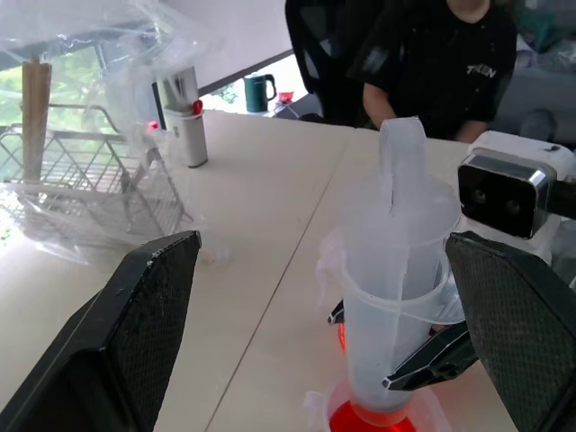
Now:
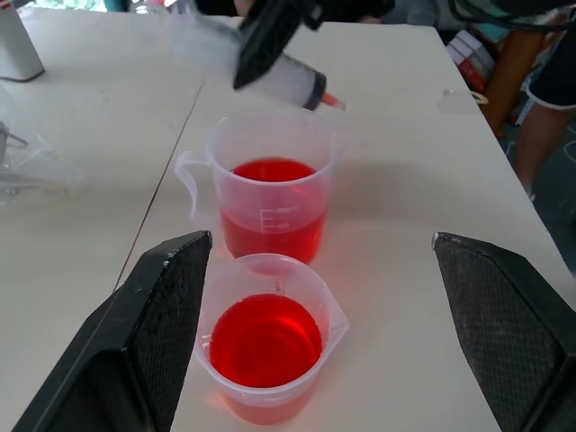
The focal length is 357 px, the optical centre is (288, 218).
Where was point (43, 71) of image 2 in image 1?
[207, 160]
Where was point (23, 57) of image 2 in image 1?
[198, 150]
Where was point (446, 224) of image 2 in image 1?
hidden
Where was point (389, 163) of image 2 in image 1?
hidden
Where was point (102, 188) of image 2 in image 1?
[241, 265]
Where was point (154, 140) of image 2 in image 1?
[284, 231]
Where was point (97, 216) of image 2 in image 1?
[235, 288]
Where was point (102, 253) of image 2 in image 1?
[235, 320]
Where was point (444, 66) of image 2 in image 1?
hidden
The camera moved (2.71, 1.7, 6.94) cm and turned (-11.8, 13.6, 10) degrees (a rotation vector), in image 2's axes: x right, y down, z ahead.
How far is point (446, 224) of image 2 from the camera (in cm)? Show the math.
Match in image 1: hidden, so can't triangulate
Estimated depth ≈ 33.5 cm
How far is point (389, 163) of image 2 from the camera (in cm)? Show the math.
Match in image 1: hidden, so can't triangulate
Estimated depth ≈ 38.8 cm
